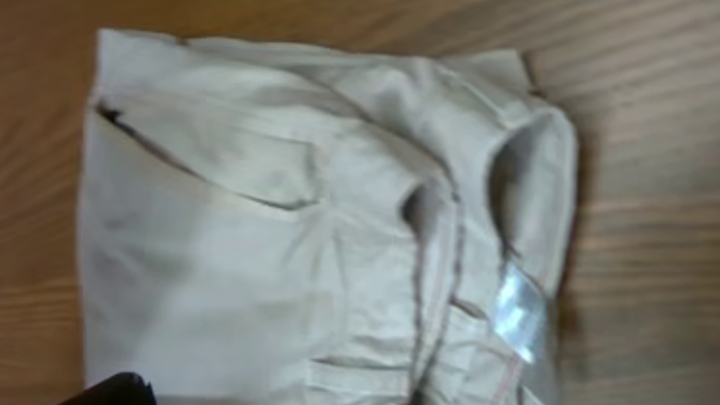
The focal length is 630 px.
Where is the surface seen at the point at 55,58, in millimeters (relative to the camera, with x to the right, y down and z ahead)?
(-211, -101, 465)

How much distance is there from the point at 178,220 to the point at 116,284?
0.182 ft

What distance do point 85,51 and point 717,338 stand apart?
42.7cm

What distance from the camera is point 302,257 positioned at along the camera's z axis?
1.042 ft

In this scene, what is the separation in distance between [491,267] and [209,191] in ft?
0.462

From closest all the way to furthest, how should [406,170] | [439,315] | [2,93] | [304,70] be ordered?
[406,170]
[439,315]
[304,70]
[2,93]

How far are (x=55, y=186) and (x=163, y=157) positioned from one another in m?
0.189

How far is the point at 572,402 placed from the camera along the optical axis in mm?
312

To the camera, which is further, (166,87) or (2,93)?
(2,93)

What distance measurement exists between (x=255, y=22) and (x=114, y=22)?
0.369ft

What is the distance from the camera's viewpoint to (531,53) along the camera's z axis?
12.14 inches

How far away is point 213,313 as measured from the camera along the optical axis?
0.335 m

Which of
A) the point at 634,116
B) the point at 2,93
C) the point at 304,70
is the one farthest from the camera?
the point at 2,93

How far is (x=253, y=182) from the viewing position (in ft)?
0.997

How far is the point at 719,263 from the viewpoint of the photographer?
27.4 centimetres

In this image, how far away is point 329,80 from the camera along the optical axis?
1.000 ft

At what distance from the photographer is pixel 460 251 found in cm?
30.4

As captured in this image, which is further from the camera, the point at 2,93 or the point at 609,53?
the point at 2,93

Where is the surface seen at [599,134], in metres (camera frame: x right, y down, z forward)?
(0.118, -0.034, 0.295)

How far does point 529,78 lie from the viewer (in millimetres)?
310

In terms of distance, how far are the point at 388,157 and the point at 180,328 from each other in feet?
0.516

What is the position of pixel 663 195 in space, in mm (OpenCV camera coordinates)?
(145, -3, 283)

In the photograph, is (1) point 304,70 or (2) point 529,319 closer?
(2) point 529,319
